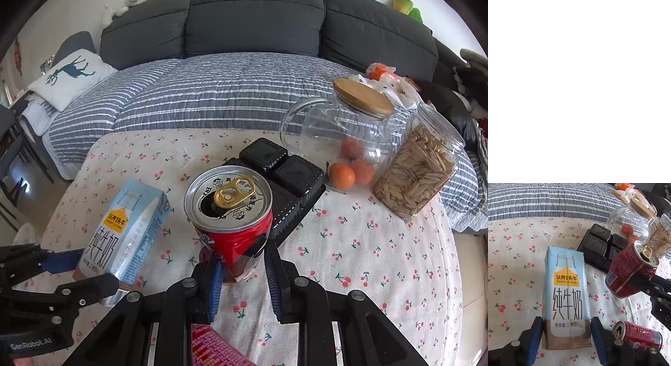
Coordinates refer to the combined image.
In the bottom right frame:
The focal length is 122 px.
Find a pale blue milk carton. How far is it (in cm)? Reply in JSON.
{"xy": [565, 295], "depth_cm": 11.8}
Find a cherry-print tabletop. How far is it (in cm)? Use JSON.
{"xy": [492, 287], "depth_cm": 17.5}
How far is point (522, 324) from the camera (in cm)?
16.5
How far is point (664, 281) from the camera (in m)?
0.14
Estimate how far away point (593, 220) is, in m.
0.32
